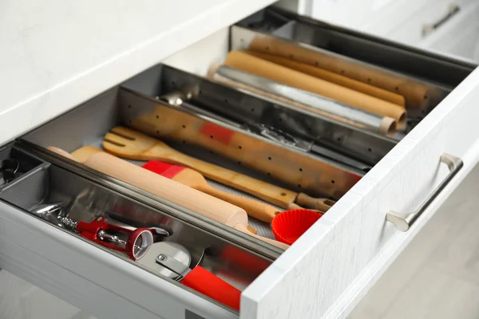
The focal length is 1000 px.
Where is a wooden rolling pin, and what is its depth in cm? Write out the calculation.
Position in the image: (164, 189)
Edges: (49, 148), (287, 246)
Apparent size = √((287 − 49)² + (246 − 148)²) = 257 px
True size ≈ 31.9 cm
Distance = focal length × true size ÷ apparent size = 1000 × 31.9 ÷ 257 = 124.1 cm
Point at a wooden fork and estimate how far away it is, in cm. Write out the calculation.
Position in the image: (210, 171)
Edges: (104, 135), (326, 209)
Apparent size = √((326 − 104)² + (209 − 135)²) = 234 px
True size ≈ 32.0 cm
Distance = focal length × true size ÷ apparent size = 1000 × 32.0 ÷ 234 = 136.8 cm
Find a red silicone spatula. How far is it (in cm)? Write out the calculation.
Position in the image: (211, 191)
Edges: (148, 162), (274, 216)
Apparent size = √((274 − 148)² + (216 − 162)²) = 137 px
True size ≈ 18.1 cm
Distance = focal length × true size ÷ apparent size = 1000 × 18.1 ÷ 137 = 132.1 cm
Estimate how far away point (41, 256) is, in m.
1.130
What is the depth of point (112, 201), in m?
1.214
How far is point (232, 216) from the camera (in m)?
1.202
